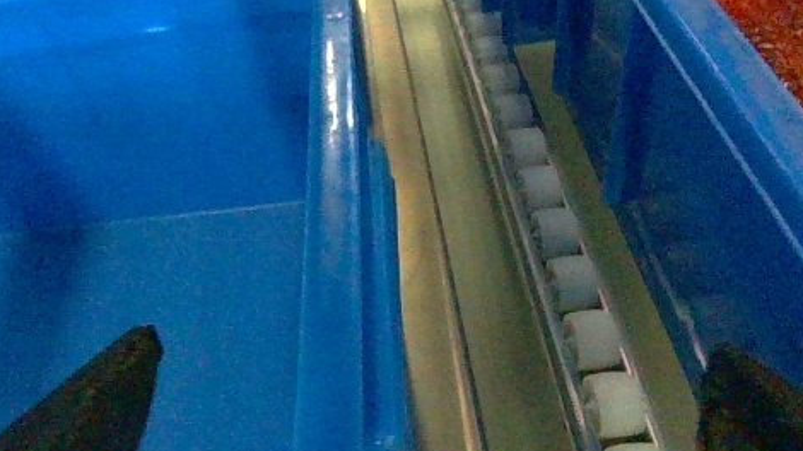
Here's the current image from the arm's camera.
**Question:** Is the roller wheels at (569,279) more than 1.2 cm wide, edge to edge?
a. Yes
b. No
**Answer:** a. Yes

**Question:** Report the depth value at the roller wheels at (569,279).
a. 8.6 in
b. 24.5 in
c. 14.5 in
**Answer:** c. 14.5 in

